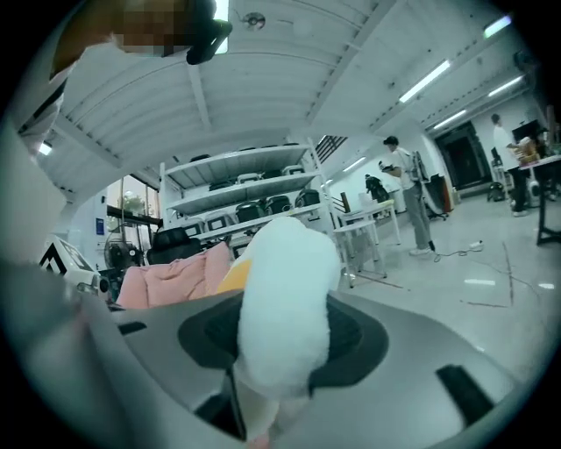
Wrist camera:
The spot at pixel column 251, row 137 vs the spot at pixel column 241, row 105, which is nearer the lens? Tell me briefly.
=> Looks like the spot at pixel column 241, row 105.
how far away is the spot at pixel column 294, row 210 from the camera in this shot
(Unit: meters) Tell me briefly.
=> The depth is 1.58 metres.
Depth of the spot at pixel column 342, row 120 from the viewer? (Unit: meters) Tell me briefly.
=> It's roughly 2.63 metres from the lens.
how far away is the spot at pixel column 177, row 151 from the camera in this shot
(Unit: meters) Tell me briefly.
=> I'd say 1.89 metres.
